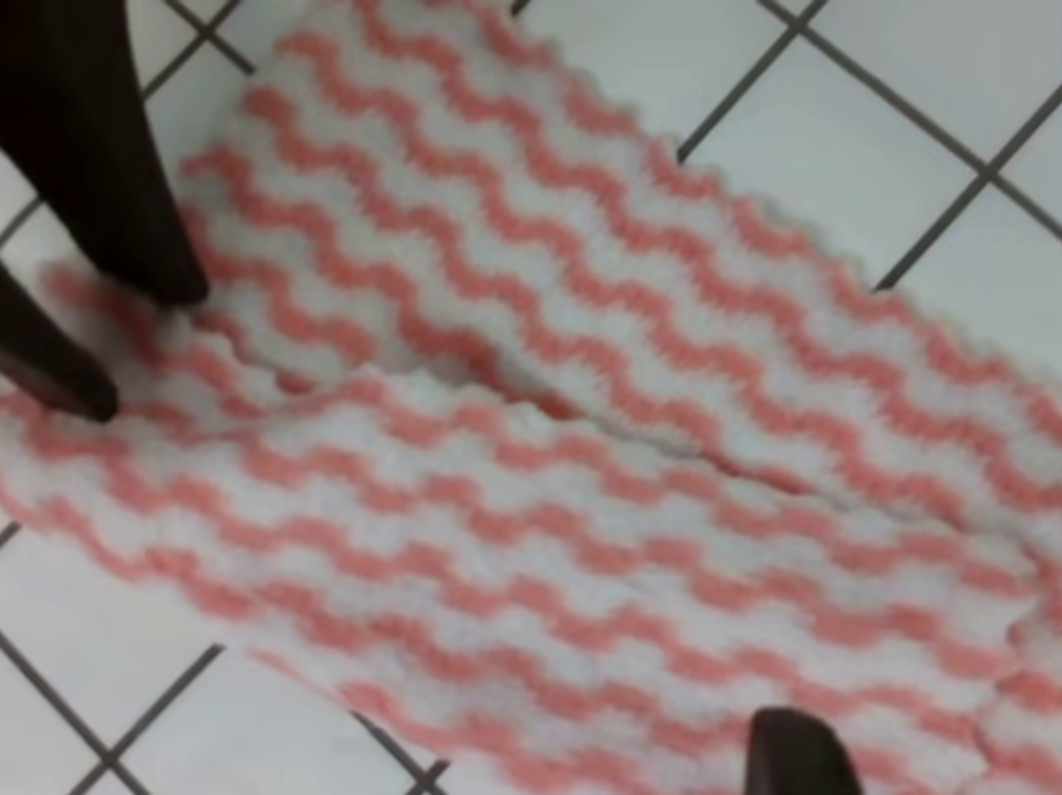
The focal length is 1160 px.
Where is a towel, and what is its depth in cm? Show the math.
Pixel: (525, 443)
Endpoints: (408, 737), (723, 188)
Apparent span = sqrt((723 - 408)**2 + (737 - 188)**2) = 633 px
Actual span ~ 12.1 cm
Depth = focal length * actual span / apparent span = 1160 * 12.1 / 633 = 22.2 cm
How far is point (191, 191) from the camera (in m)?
0.233
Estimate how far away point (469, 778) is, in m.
0.214
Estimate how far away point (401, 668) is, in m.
0.217
